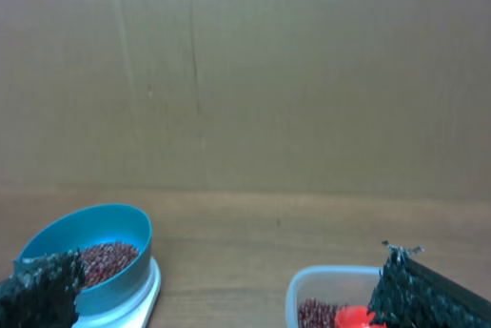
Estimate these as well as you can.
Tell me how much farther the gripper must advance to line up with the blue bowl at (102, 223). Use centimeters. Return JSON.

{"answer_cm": 31.3}

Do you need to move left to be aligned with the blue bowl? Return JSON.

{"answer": true}

